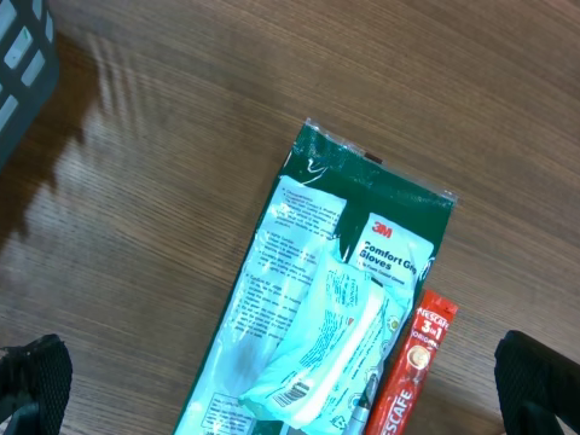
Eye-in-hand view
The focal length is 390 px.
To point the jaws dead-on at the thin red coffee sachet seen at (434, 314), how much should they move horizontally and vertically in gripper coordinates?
111 millimetres right; 129 millimetres down
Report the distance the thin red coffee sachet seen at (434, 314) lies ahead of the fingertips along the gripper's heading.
170 millimetres
